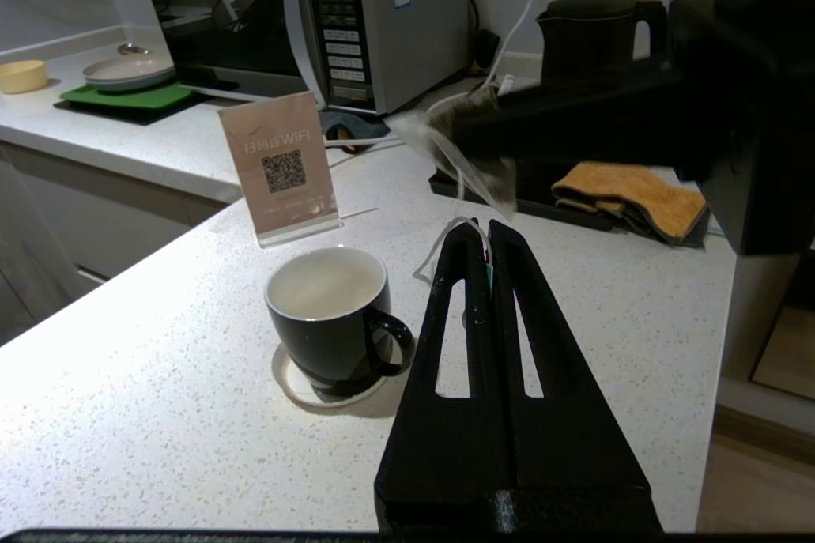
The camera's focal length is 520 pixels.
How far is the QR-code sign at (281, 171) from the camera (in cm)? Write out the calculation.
Actual size ≈ 4.2 cm
Edges: (265, 176), (303, 166)
Apparent size = √((303 - 265)² + (176 - 166)²) = 39 px
Depth = focal length × actual size / apparent size = 520 × 4.2 / 39 = 56.0 cm
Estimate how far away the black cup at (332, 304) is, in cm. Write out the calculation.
Actual size ≈ 11.8 cm
Edges: (311, 252), (367, 389)
Apparent size = √((367 - 311)² + (389 - 252)²) = 148 px
Depth = focal length × actual size / apparent size = 520 × 11.8 / 148 = 41.5 cm
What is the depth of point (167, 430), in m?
0.39
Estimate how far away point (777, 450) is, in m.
1.14
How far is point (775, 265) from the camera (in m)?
0.99
